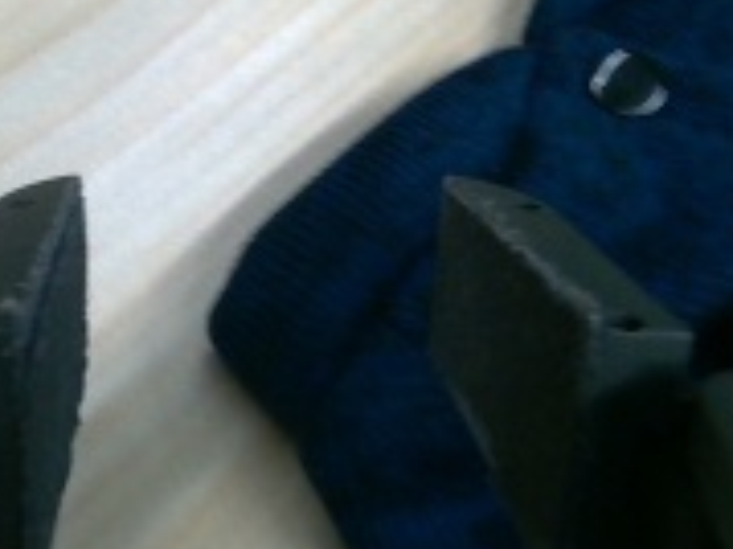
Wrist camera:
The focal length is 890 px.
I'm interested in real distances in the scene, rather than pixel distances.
Distance, point <624, 325> to point <571, 477>?
Answer: 1.3 cm
Taking point <624, 325> as the closer one, how much farther is point <169, 481>?
Answer: 5.8 cm
How far is point <571, 477> from where the picture was taken?
Answer: 7.8 cm
